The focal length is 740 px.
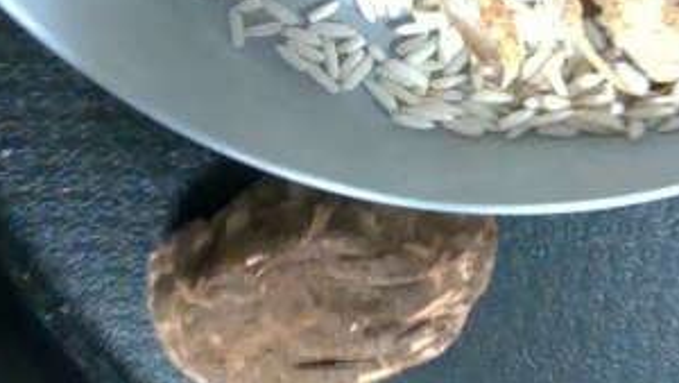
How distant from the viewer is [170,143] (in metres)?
0.122

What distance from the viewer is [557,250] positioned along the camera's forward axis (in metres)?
0.130

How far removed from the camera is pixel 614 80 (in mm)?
112

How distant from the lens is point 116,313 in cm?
13.2

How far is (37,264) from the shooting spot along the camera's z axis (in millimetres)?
128

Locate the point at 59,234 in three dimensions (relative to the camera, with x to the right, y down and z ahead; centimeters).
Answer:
(-4.8, 0.7, 12.6)

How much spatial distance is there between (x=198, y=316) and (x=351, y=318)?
0.023 metres

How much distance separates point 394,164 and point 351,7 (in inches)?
0.99

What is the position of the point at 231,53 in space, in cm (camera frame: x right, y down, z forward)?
(-1.6, -2.1, 11.0)

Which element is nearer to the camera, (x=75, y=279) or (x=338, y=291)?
(x=338, y=291)

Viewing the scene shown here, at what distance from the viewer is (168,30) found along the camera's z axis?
10.7cm

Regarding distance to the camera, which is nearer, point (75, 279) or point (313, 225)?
point (313, 225)

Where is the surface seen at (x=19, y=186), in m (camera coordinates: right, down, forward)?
(-0.054, -0.001, 0.123)

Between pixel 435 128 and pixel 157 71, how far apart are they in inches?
1.69

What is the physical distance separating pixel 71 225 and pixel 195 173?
2.4cm

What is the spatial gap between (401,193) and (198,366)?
0.042 meters

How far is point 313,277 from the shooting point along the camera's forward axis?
10.5 centimetres

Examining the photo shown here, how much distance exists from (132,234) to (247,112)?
35mm

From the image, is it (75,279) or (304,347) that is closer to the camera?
(304,347)

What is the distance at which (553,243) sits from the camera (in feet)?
0.424

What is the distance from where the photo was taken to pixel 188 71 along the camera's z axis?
0.107 m
